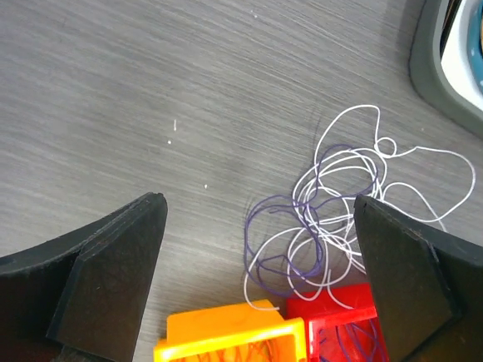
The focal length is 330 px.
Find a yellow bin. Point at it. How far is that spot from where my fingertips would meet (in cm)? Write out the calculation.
Where the fingertips would meet: at (259, 204), depth ≈ 14.9 cm
Yellow bin: at (229, 333), depth ≈ 26.0 cm
Ahead = object depth − fingertip depth = 26.0 − 14.9 = 11.1 cm
Right of the fingertips ≈ -2.6 cm
Down from the fingertips ≈ 11.7 cm
Distance = √(ahead² + right² + down²) = √(11.1² + (-2.6)² + 11.7²) = 16.3 cm
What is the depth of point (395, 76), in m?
0.392
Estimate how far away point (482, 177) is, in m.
0.425
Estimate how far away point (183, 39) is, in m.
0.324
